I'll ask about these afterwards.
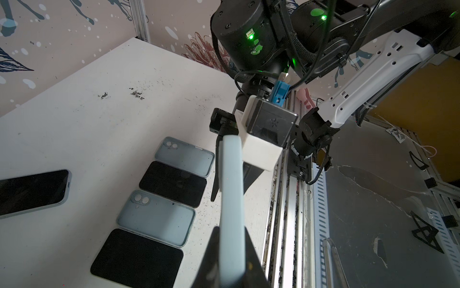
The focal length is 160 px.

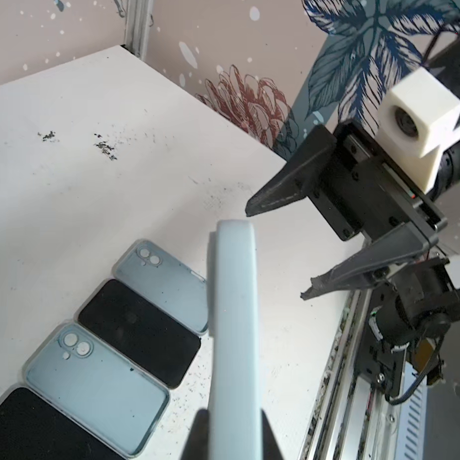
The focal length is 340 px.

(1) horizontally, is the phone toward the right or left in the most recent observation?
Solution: left
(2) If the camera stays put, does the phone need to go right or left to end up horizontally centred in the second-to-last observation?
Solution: right
